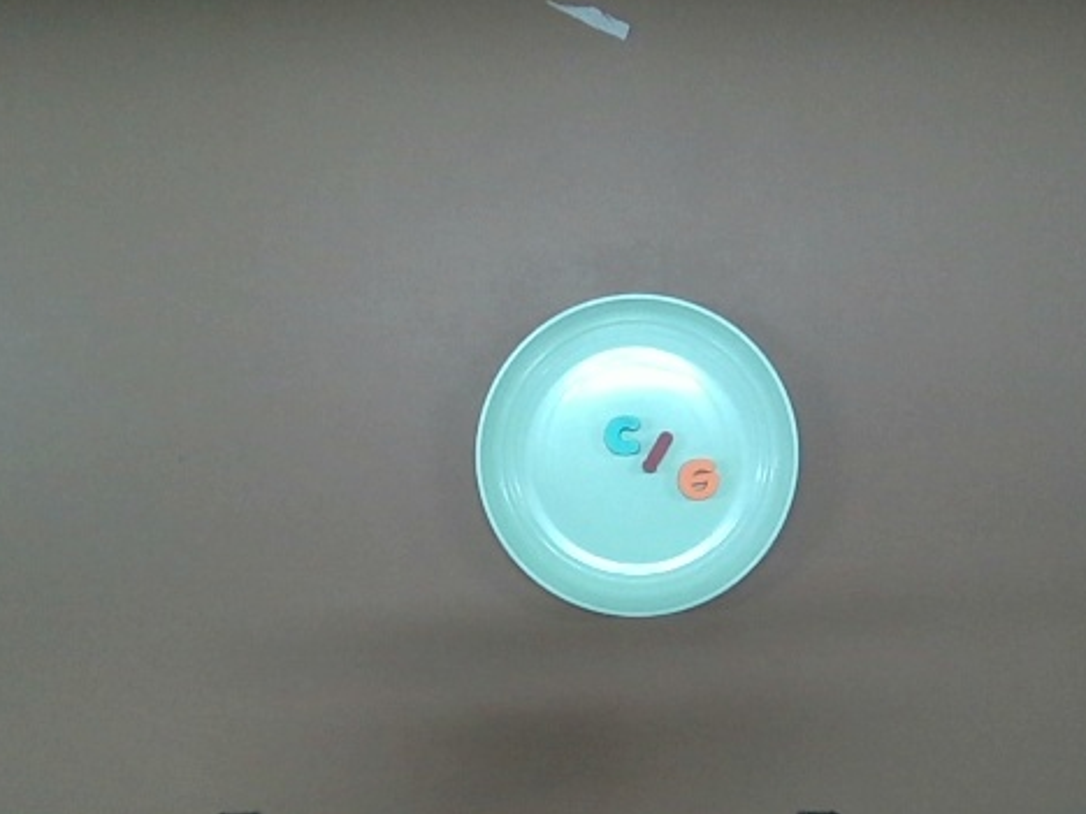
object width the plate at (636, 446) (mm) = 195
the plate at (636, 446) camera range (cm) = 56.5
